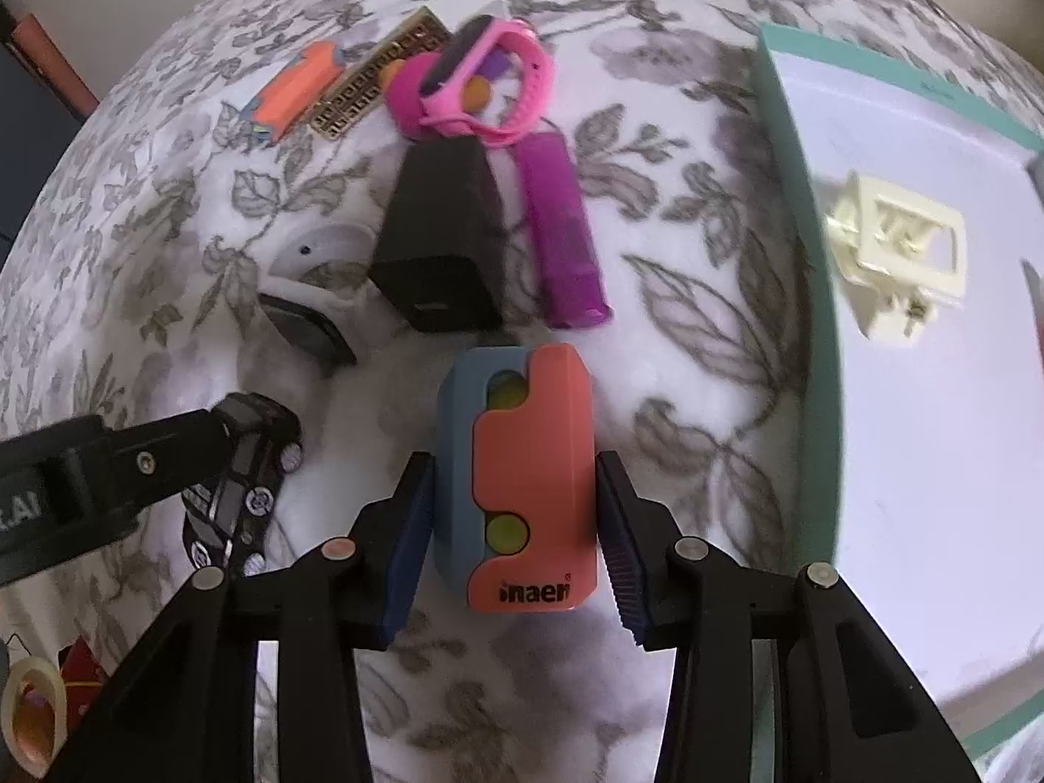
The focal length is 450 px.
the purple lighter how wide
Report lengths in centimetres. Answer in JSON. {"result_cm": 1.9}
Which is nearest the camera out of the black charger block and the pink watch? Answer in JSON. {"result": "black charger block"}
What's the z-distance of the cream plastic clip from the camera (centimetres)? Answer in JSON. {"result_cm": 10.5}
